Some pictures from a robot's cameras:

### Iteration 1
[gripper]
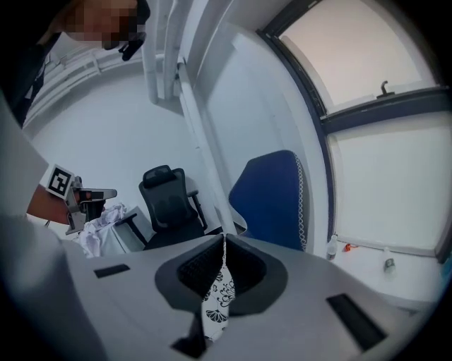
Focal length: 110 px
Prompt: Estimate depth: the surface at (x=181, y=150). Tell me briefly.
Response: Depth: 110.4 cm.


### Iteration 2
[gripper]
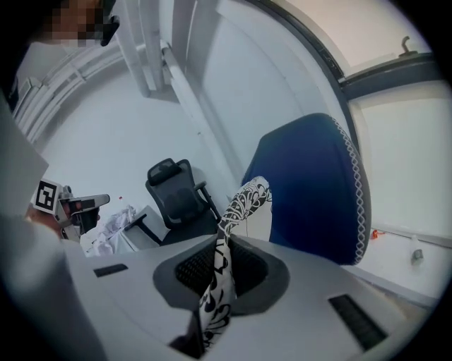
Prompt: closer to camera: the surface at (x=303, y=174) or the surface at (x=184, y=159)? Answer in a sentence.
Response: The surface at (x=303, y=174) is in front.

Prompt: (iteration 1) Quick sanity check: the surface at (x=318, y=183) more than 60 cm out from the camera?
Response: No.

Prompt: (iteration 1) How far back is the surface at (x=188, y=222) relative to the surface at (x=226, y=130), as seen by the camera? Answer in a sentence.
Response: That's about 11.9 cm.

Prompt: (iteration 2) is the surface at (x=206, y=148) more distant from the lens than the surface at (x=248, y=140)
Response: Yes.

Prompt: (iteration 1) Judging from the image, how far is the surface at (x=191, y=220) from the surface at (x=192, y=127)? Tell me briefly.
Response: About 84.5 cm.

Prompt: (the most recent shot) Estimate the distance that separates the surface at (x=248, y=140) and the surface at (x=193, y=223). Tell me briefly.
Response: Estimated: 78.0 cm.

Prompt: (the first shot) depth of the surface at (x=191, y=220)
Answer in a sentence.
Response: The depth is 92.1 cm.

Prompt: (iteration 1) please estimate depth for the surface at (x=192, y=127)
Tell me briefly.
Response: About 85.6 cm from the camera.

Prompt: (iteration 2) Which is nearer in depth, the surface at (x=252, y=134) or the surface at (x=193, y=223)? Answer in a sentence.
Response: The surface at (x=252, y=134) is nearer.

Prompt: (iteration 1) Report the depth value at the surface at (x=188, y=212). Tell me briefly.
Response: 96.9 cm from the camera.

